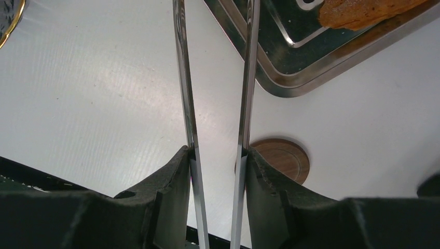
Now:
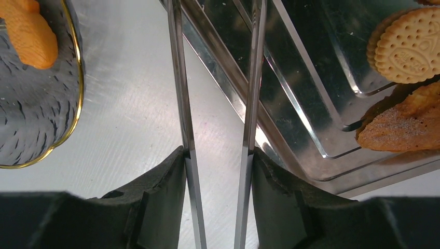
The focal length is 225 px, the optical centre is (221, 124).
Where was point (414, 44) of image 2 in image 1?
out of view
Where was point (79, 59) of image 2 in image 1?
out of view
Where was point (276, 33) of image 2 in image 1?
out of view
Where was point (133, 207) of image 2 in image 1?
on the gripper
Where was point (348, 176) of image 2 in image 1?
[314, 64]
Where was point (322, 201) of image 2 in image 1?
on the gripper
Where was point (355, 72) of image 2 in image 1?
out of view
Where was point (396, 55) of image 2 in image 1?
out of view
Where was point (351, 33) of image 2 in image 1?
out of view
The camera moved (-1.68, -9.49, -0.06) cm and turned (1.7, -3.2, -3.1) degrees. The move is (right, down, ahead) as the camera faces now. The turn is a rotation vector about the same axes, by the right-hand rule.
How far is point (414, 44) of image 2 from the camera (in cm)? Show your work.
In image 1: out of view, so can't triangulate
Estimated depth ~ 14.4 cm
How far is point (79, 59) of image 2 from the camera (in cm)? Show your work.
In image 1: out of view, so can't triangulate
Estimated depth ~ 18.2 cm
